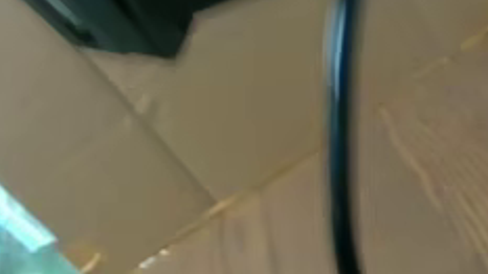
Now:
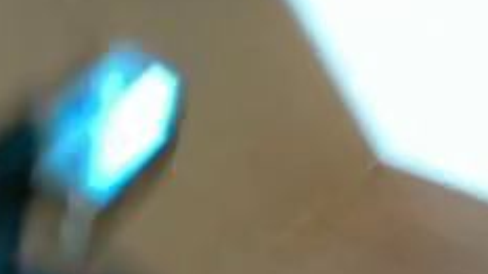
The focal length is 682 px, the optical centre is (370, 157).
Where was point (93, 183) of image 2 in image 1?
moved
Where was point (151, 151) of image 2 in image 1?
moved
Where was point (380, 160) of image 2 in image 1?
out of view
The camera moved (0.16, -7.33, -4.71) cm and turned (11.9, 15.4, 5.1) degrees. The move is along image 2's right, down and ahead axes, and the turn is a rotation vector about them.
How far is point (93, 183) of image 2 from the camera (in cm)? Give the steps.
Match in image 1: it moved, so can't triangulate
Estimated depth ≈ 19.2 cm
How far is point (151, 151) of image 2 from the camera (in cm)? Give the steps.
Match in image 1: it moved, so can't triangulate
Estimated depth ≈ 20.4 cm
